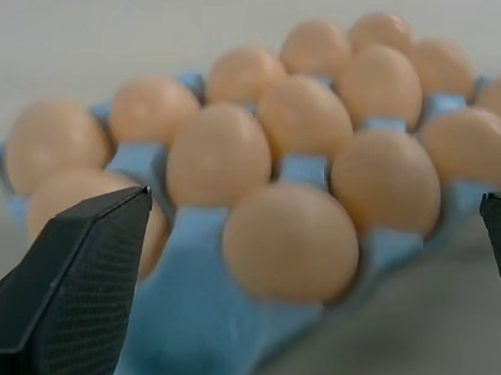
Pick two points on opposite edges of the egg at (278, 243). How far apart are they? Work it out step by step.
Physical size ≈ 4.1 cm
Edges: (222, 243), (357, 243)
Size in the image = 357 - 222 = 135 px
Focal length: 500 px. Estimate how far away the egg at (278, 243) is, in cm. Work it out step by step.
Depth = focal length * physical size / size in the image = 500 * 4.1 / 135 = 15.2 cm
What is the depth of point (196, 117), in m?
0.185
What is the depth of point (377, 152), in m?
0.173
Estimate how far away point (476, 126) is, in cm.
18.9
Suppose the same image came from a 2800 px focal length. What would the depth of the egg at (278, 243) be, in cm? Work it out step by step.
Depth = focal length * physical size / size in the image = 2800 * 4.1 / 135 = 85.0 cm
